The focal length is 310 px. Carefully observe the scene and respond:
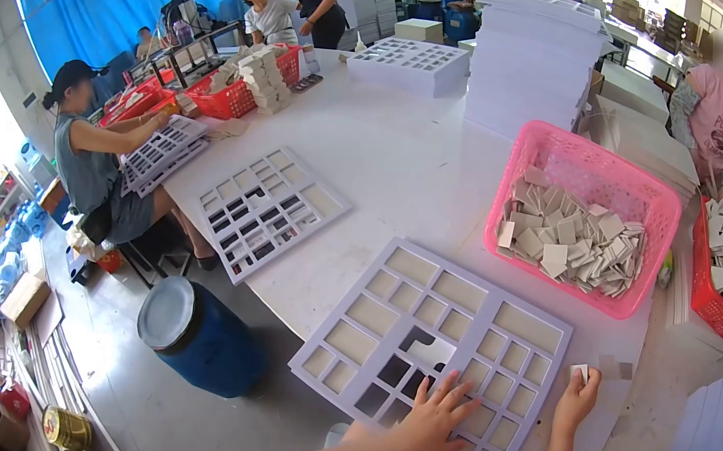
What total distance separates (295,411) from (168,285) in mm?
779

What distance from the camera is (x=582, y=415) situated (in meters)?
0.351

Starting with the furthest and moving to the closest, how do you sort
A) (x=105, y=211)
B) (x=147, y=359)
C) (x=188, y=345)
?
1. (x=147, y=359)
2. (x=105, y=211)
3. (x=188, y=345)

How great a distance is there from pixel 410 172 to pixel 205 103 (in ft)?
3.672

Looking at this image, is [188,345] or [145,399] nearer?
[188,345]

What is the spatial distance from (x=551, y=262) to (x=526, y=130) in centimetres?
27.0

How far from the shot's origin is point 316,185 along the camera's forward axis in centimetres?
88.6

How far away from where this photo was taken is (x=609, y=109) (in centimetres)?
76.4

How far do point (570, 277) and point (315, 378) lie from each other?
553mm

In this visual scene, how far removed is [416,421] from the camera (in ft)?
1.304

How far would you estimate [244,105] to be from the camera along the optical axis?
128.5cm

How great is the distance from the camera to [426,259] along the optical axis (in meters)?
0.628

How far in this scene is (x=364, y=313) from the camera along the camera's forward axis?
1.889 feet

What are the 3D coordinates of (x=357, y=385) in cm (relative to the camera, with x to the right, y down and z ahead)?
(-0.9, 27.6, 48.7)

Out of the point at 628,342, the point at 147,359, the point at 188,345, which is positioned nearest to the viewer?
the point at 628,342

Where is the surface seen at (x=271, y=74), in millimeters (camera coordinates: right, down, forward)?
(-376, -644, 1168)

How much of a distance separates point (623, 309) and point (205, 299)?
1.198 m

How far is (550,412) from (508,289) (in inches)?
10.27

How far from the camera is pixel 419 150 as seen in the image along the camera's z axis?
94.1 centimetres

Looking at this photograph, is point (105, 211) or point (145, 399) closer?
point (105, 211)

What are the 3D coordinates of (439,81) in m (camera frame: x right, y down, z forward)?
(0.312, -0.593, 1.149)

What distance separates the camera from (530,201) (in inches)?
22.97
